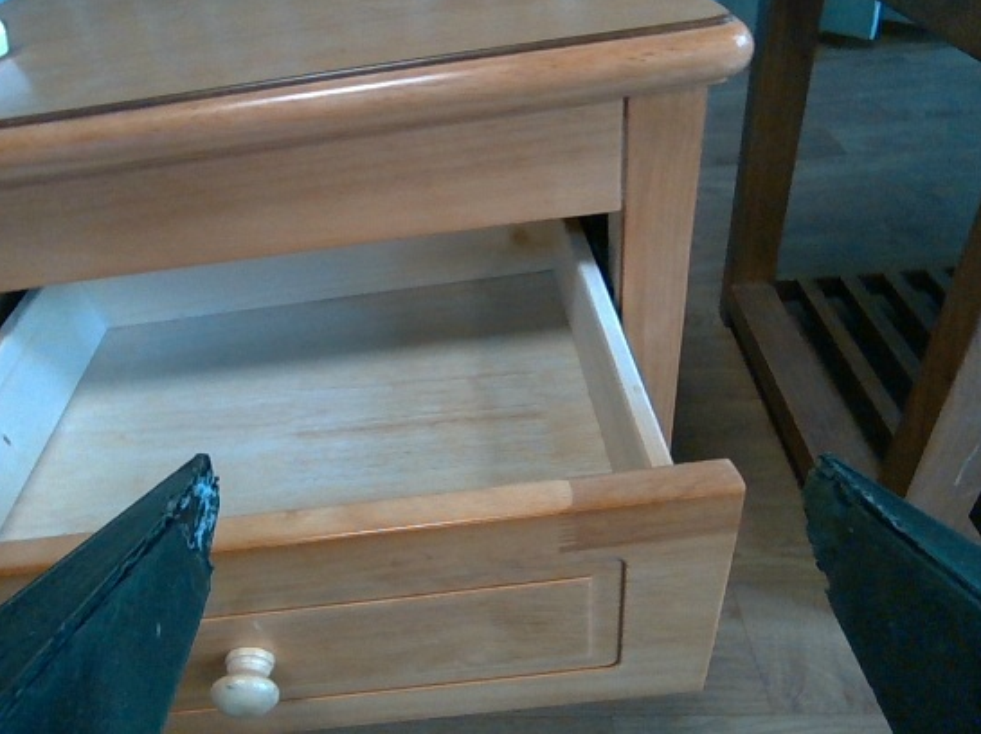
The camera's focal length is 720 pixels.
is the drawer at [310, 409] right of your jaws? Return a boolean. False
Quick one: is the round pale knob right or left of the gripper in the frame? Left.
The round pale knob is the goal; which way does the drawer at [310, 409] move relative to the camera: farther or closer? Closer.
